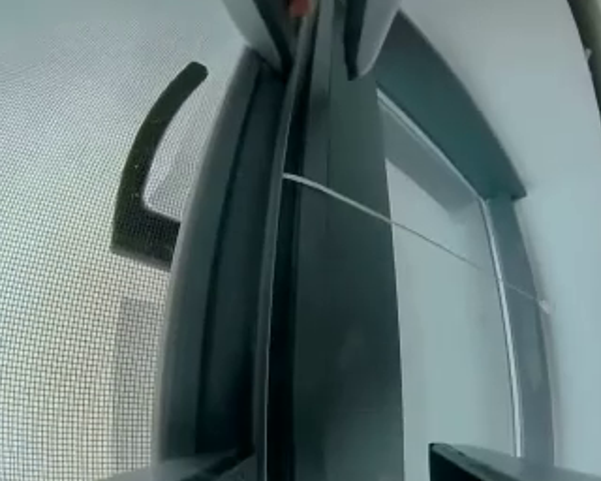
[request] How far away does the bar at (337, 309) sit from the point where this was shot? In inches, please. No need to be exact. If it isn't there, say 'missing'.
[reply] About 5 in
